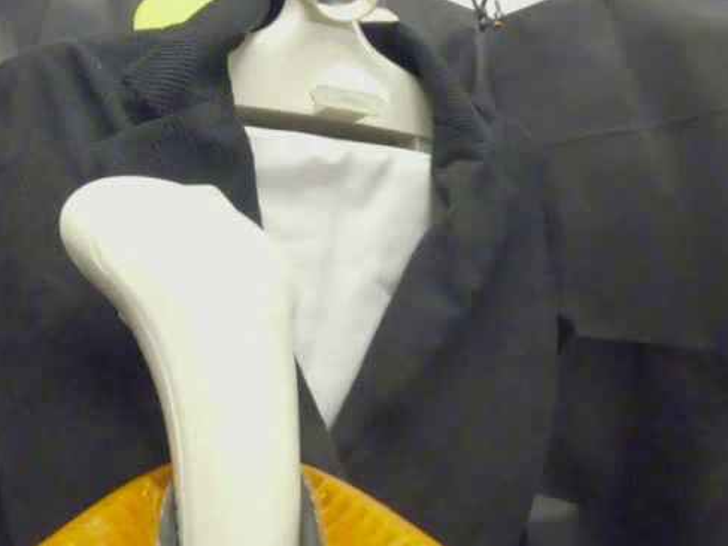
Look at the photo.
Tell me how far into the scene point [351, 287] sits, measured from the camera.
250 millimeters
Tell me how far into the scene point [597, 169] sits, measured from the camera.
734 millimeters
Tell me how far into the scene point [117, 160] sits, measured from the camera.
187 millimeters
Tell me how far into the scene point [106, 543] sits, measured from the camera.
79 millimeters
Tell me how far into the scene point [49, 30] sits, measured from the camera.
501 millimeters
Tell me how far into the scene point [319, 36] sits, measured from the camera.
270 millimeters
